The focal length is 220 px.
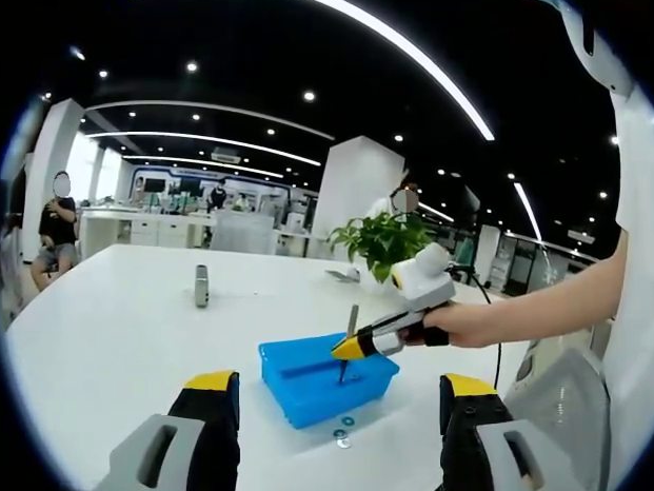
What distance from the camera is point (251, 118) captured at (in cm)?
341.2

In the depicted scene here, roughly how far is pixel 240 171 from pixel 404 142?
378.6 cm

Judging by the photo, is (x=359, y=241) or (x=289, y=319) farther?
(x=359, y=241)

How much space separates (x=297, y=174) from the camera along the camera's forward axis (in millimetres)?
5150

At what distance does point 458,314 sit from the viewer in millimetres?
223

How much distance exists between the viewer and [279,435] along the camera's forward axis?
0.571ft

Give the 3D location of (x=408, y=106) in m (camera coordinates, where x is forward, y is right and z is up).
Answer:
(2.286, 0.977, 1.785)

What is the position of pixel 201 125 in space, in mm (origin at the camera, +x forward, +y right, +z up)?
(3569, -2592, 2511)

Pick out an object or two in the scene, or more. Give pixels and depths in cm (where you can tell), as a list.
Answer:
- tweezers [352, 319]
- desk [119, 331]
- potted plant [384, 241]: 72.1 cm
- blue container [309, 399]

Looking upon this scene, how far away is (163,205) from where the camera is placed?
13.995 feet

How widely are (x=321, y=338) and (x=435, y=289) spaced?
185 mm

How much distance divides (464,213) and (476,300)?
99.7cm

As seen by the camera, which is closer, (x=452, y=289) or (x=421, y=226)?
(x=452, y=289)

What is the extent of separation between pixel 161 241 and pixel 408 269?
2670 mm

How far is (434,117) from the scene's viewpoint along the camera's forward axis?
228.3 centimetres

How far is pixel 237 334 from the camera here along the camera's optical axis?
371mm

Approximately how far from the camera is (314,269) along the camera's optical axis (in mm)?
1056

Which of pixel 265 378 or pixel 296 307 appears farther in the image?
pixel 296 307
